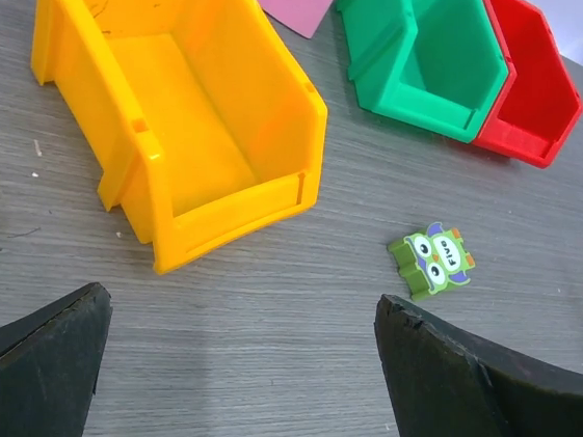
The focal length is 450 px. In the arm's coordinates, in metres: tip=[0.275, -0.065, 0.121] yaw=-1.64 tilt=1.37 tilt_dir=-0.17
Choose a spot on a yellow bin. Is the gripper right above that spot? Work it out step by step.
Yellow bin: pixel (178, 77)
Going straight down, the gripper lands at: (151, 367)
Error right in the picture ≈ -0.002 m
Error up in the picture ≈ 0.203 m
Picture right, in the arm's axes = (cos(yaw), sin(yaw)) = (cos(-1.64), sin(-1.64)) = (-0.069, -0.998)
Picture up, in the arm's axes = (-sin(yaw), cos(yaw)) = (0.998, -0.069)
Move = error right × picture right + error up × picture up = -0.002 × (-0.069, -0.998) + 0.203 × (0.998, -0.069) = (0.203, -0.012) m
New position = tip + move = (0.275, -0.065) + (0.203, -0.012) = (0.478, -0.077) m
Distance to move = √(0.203² + (-0.012)²) = 0.203 m
Lined up (within 0.02 m)? 0.203 ≥ 0.02, so no
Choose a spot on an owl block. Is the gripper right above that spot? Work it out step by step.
Owl block: pixel (435, 262)
Going straight down, the gripper lands at: (151, 367)
Error right in the picture ≈ 0.210 m
Error up in the picture ≈ 0.095 m
Picture right, in the arm's axes = (cos(yaw), sin(yaw)) = (cos(-1.64), sin(-1.64)) = (-0.069, -0.998)
Picture up, in the arm's axes = (-sin(yaw), cos(yaw)) = (0.998, -0.069)
Move = error right × picture right + error up × picture up = 0.210 × (-0.069, -0.998) + 0.095 × (0.998, -0.069) = (0.080, -0.216) m
New position = tip + move = (0.275, -0.065) + (0.080, -0.216) = (0.355, -0.281) m
Distance to move = √(0.080² + (-0.216)²) = 0.230 m
Lined up (within 0.02 m)? 0.230 ≥ 0.02, so no
